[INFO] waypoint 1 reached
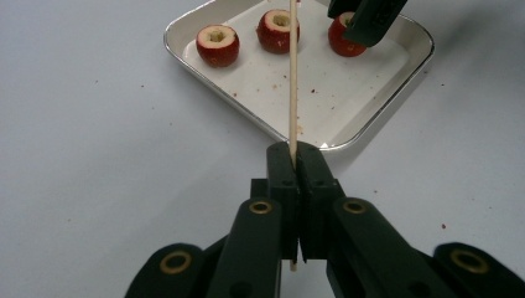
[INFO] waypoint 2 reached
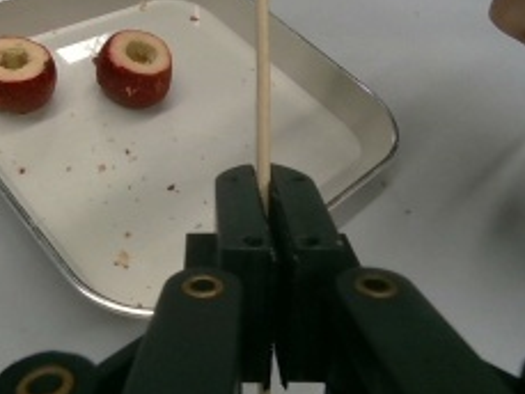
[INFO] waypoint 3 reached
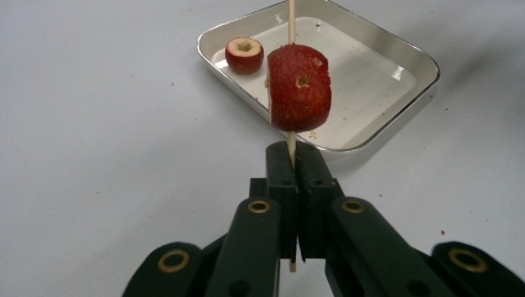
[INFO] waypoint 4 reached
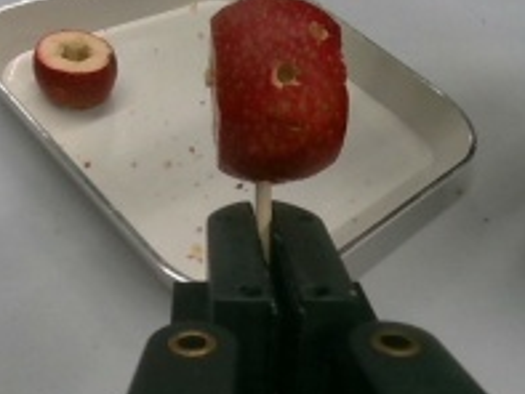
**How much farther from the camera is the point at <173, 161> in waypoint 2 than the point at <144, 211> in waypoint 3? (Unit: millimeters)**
45 mm

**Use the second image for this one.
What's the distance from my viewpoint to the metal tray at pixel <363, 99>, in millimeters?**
221 mm

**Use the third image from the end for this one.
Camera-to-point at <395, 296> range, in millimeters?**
69 mm

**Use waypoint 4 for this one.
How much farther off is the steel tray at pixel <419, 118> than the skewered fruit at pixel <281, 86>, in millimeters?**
173 mm

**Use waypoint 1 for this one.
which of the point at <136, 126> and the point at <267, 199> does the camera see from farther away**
The point at <136, 126>

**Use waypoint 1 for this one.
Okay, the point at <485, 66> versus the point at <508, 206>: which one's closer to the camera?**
The point at <508, 206>

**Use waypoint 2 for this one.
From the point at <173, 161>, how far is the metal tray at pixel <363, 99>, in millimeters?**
90 mm

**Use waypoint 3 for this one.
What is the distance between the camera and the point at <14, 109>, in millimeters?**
174 mm

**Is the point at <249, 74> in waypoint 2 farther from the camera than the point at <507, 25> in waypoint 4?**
No

